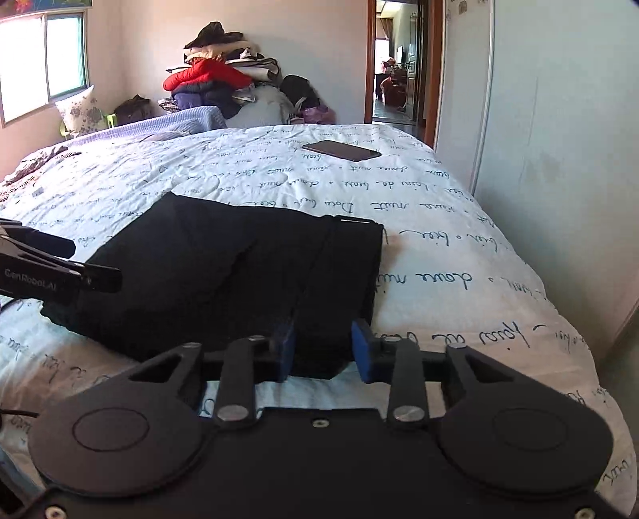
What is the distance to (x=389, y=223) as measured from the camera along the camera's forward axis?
1.011ft

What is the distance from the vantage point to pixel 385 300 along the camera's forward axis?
21.7cm

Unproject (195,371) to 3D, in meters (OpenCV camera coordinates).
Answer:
(-0.037, 0.031, 0.075)

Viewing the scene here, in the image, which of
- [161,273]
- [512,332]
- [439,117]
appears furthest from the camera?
[439,117]

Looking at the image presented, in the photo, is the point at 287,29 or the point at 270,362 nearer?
the point at 270,362

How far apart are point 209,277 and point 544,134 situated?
688 mm

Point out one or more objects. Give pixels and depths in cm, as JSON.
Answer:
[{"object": "bed", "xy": [459, 280], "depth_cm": 23.0}, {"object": "folded pants", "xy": [240, 272], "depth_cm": 21.6}]

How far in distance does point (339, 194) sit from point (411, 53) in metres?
4.267

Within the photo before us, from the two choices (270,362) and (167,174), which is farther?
(167,174)

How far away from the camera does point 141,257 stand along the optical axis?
0.785 feet

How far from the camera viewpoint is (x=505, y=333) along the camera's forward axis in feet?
0.586

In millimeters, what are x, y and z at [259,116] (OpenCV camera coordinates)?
(-480, -1076, 1991)

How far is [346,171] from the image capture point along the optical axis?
0.440 metres

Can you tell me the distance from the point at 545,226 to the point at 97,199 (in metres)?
0.895

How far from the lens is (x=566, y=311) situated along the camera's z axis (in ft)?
1.377

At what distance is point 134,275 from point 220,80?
6.940 ft

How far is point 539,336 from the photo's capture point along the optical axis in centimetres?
16.9

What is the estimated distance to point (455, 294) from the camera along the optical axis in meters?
0.216
